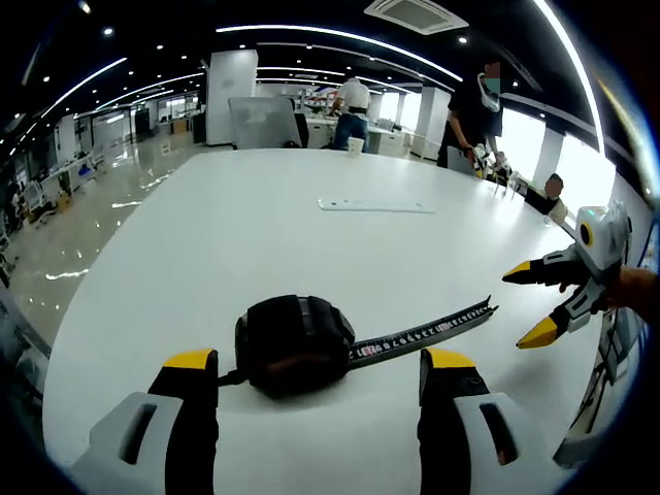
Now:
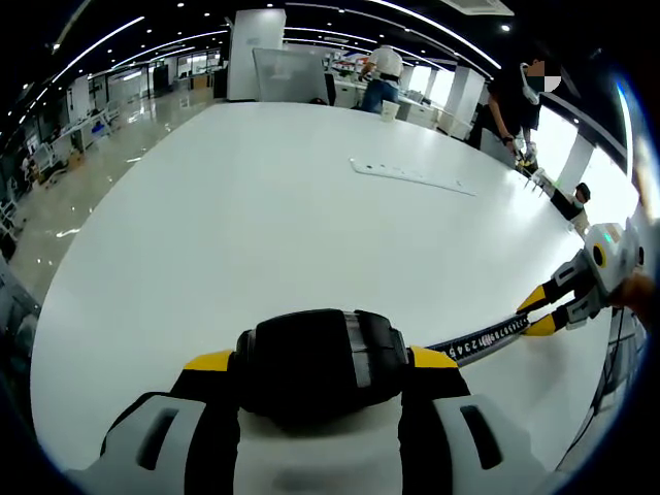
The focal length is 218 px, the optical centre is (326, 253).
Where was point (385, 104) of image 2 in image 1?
[350, 141]
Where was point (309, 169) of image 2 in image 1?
[284, 211]
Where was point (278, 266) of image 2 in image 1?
[263, 288]
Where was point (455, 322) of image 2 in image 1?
[411, 317]
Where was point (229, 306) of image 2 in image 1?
[228, 318]
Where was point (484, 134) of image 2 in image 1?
[449, 151]
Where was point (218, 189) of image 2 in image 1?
[210, 233]
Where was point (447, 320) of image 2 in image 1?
[403, 316]
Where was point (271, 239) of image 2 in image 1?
[257, 269]
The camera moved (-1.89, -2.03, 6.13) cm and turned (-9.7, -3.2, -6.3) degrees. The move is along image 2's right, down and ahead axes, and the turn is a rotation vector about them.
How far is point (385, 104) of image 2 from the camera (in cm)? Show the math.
Match in image 1: (350, 141)
Lens distortion: too large to triangulate
Estimated depth ≈ 65.6 cm
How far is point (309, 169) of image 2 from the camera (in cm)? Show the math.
Match in image 1: (284, 211)
Lens distortion: small
Without the rotation = (284, 211) rotated by (9.7, 3.2, 6.3) degrees = (302, 168)
Disparity in x = 302 - 309 = -7 px, too small to triangulate
Estimated depth ≈ 32.2 cm
